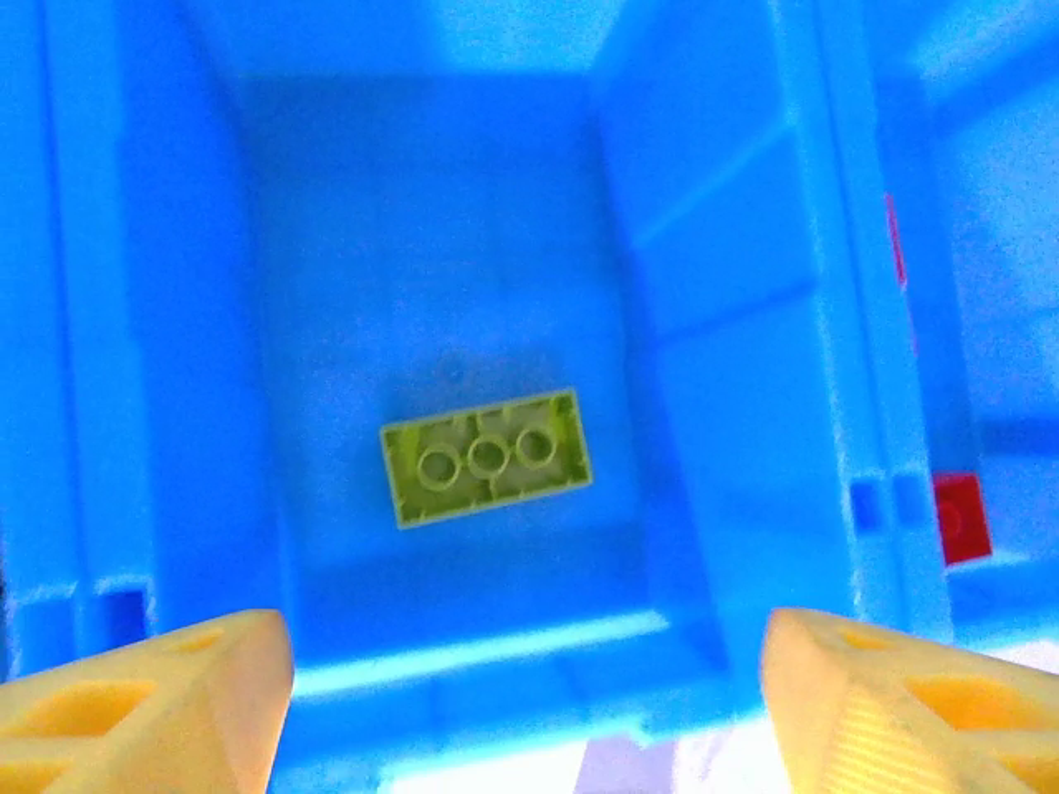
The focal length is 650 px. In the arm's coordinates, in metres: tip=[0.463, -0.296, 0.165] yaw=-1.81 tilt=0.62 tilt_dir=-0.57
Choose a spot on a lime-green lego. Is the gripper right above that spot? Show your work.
Lime-green lego: at (490, 455)
Spot straight below the gripper: (434, 549)
Gap right in the image ~ 0.016 m
Gap up in the image ~ 0.032 m
Image right, in the arm's axes = (cos(yaw), sin(yaw)) = (cos(-1.81), sin(-1.81)) = (-0.237, -0.972)
Image up, in the arm's axes = (-sin(yaw), cos(yaw)) = (0.972, -0.237)
Move = gap right * image right + gap up * image up = 0.016 * (-0.237, -0.972) + 0.032 * (0.972, -0.237) = (0.027, -0.023) m
Target = tip + move = (0.463, -0.296) + (0.027, -0.023) = (0.490, -0.319) m
Length of the move = sqrt(0.027**2 + (-0.023)**2) = 0.035 m
Lined up (within 0.02 m)? 0.035 >= 0.02, so no
